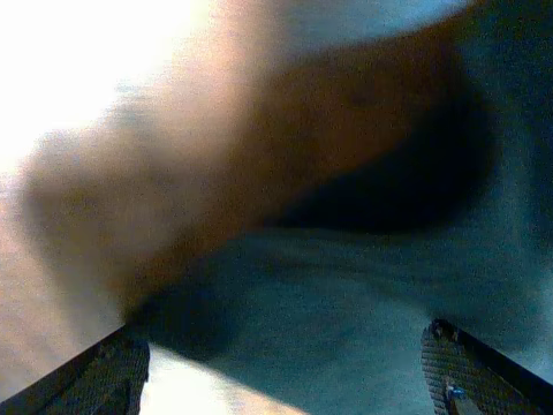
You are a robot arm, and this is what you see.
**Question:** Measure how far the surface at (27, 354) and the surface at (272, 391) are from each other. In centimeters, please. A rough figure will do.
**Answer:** About 7 cm.

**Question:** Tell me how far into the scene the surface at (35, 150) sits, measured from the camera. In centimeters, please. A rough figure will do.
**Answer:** 7 cm from the camera.

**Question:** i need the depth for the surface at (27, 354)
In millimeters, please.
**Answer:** Its depth is about 92 mm.

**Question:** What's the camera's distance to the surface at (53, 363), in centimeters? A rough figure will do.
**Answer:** 10 cm, roughly.

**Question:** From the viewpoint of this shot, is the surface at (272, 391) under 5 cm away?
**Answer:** No

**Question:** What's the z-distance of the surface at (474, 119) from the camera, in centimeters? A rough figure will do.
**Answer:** 8 cm from the camera.

